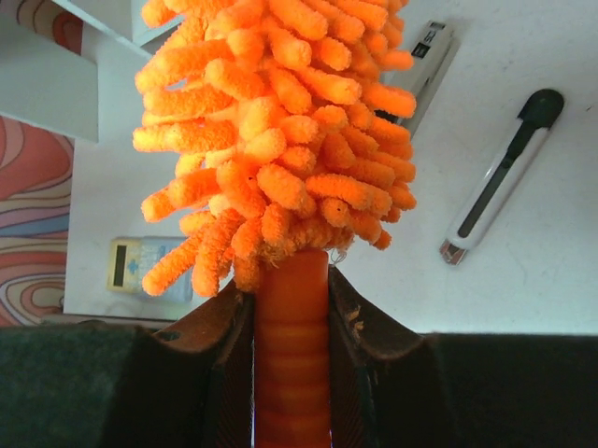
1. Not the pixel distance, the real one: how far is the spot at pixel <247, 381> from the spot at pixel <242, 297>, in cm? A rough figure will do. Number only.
2
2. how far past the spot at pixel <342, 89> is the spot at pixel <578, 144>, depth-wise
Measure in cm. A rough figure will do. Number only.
20
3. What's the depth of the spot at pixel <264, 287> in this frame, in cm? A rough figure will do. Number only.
11
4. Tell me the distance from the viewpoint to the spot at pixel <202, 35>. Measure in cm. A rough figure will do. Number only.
11
